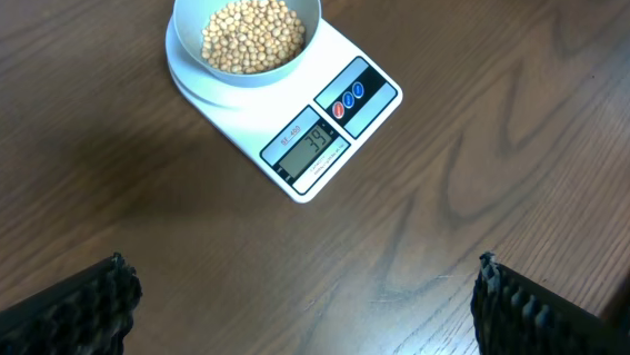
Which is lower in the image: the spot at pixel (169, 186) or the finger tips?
the finger tips
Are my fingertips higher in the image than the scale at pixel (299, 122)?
no
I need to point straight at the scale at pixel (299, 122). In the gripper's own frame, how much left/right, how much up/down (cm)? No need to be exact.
1 centimeter to the left and 5 centimeters down
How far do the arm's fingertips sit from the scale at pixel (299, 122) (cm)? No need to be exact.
25 centimeters
